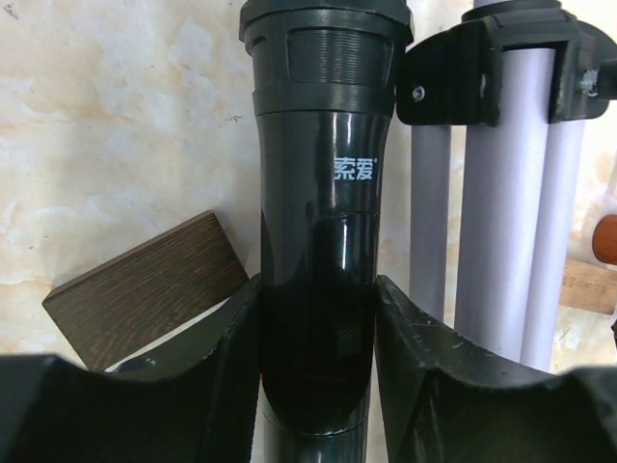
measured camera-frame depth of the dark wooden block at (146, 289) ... 13.9 centimetres.
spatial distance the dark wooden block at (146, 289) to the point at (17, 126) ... 6.5 centimetres.
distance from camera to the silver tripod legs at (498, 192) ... 10.3 centimetres.
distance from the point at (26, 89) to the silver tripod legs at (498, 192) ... 14.5 centimetres.
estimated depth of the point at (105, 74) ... 14.1 centimetres.
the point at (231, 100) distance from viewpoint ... 15.6 centimetres.
